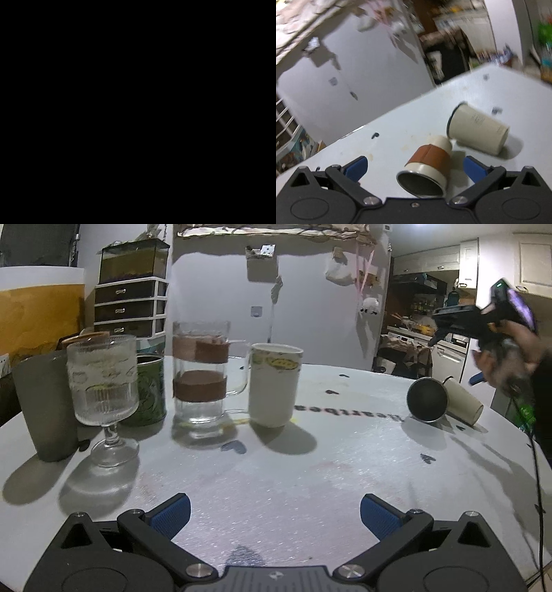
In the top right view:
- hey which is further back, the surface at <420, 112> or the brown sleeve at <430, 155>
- the surface at <420, 112>
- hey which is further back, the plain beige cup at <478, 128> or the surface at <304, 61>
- the surface at <304, 61>
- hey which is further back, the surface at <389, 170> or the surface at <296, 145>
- the surface at <296, 145>
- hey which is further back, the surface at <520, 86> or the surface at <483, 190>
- the surface at <520, 86>
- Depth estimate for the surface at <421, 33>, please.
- about 2.928 m
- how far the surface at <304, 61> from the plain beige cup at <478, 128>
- about 1.146 m
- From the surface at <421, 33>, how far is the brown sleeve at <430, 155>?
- about 3.216 m
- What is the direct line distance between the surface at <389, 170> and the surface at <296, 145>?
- about 0.984 m
